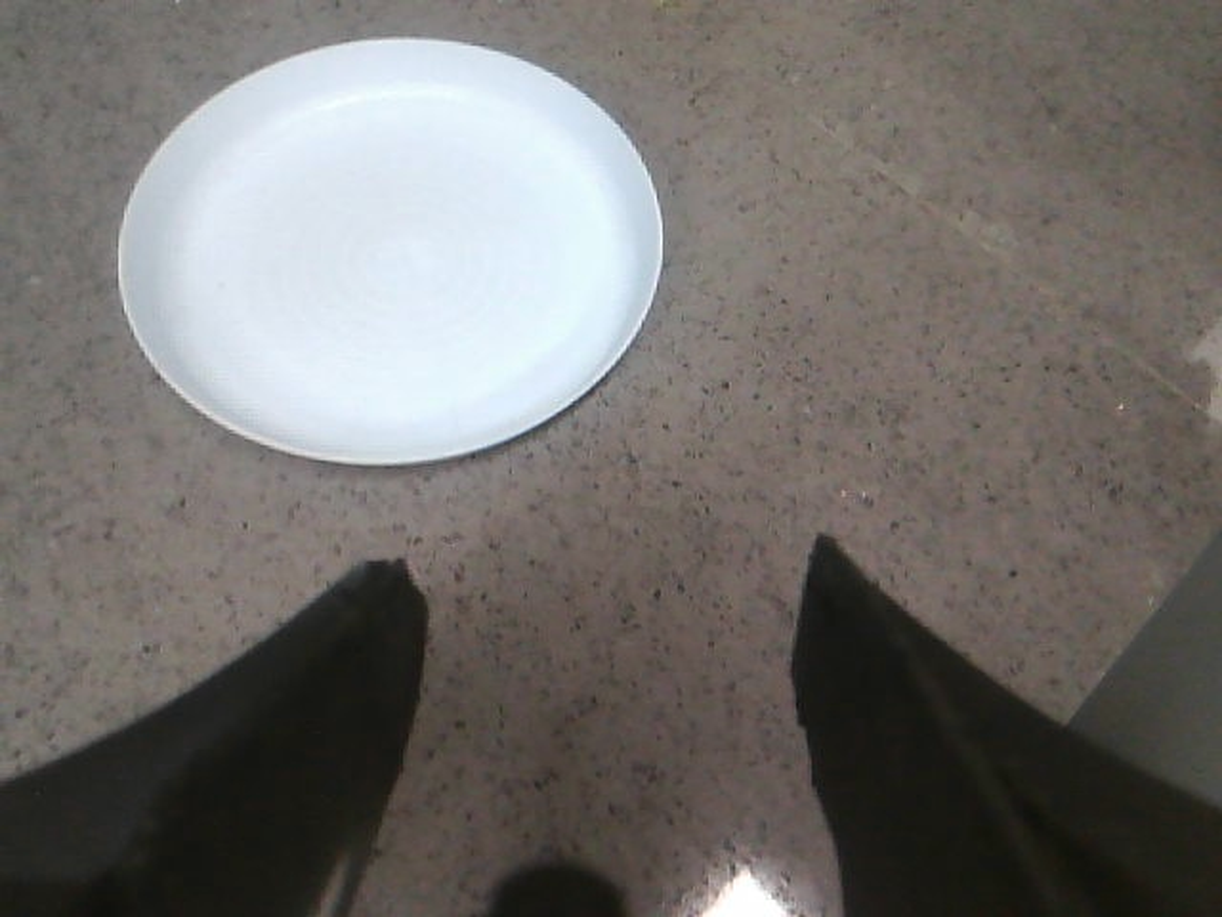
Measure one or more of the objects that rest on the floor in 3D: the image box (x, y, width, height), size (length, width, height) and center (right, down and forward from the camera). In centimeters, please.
white plate: [118, 40, 545, 424], [17.9, 17.5, 1.7], [-7.5, -7.8, 33.6] cm

